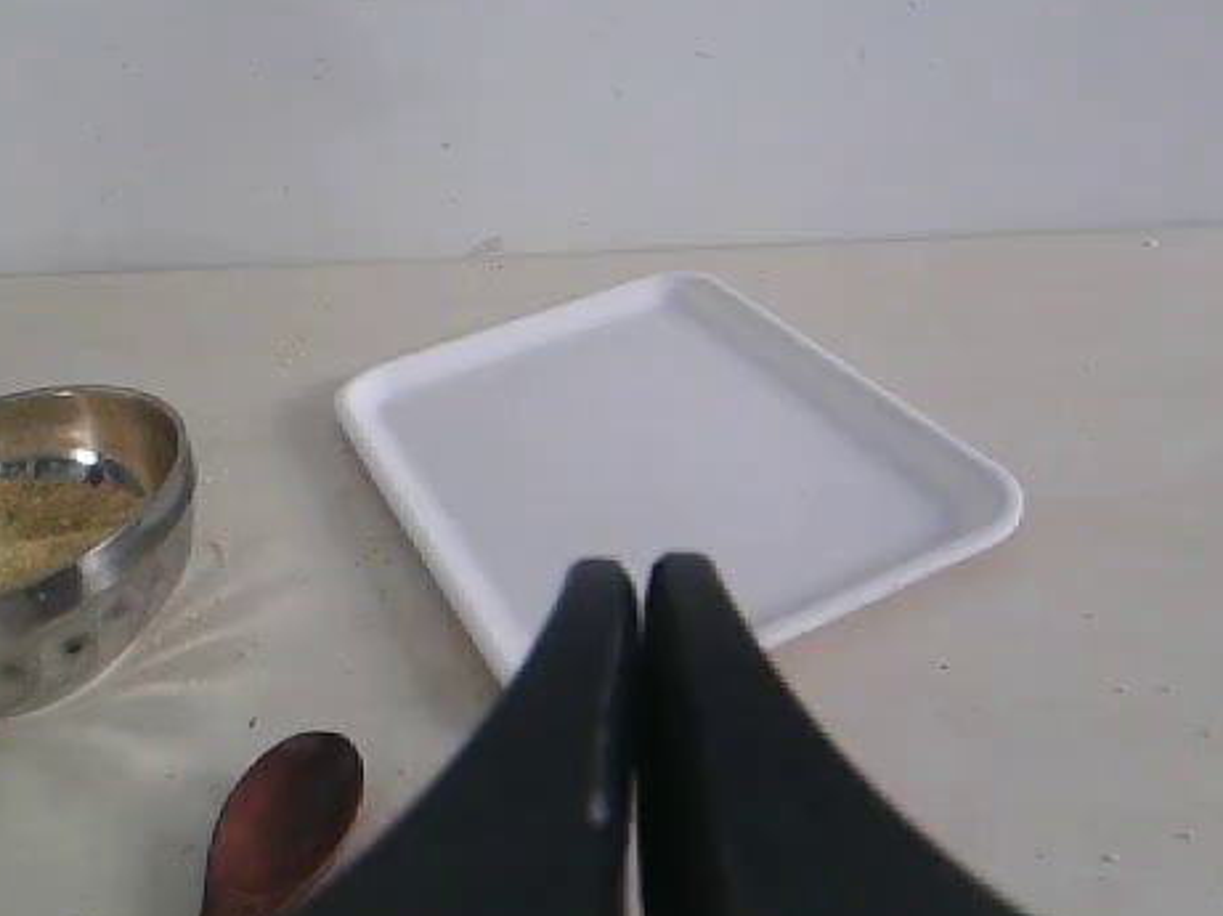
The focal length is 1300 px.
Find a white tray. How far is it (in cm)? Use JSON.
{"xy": [643, 420], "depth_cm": 55.2}
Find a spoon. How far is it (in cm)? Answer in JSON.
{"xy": [290, 813], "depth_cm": 37.7}
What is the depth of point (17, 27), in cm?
70.7
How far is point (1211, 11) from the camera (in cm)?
60.2
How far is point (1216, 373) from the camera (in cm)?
53.8
